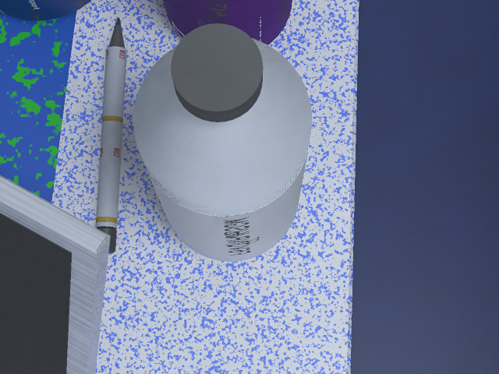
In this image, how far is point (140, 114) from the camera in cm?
41.8

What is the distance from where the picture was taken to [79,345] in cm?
42.4

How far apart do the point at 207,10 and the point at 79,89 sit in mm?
99

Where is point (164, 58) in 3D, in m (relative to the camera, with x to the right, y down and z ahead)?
(-0.032, -0.049, 0.425)

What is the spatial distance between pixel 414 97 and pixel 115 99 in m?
0.909

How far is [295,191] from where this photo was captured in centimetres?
46.9

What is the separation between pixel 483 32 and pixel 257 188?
3.576 ft

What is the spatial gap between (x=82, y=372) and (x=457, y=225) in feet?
3.276

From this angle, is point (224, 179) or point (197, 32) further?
point (224, 179)

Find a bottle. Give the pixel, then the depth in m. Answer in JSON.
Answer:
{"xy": [224, 141], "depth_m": 0.390}

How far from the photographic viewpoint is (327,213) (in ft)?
1.837

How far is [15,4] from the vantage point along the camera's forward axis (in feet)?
1.823

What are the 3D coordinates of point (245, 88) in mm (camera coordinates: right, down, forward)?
(-1, -32, 363)

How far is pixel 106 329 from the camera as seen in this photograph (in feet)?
1.799

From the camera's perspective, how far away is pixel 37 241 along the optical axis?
364mm

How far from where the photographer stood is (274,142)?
40.3 centimetres

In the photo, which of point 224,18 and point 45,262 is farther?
point 224,18

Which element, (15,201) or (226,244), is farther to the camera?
(226,244)
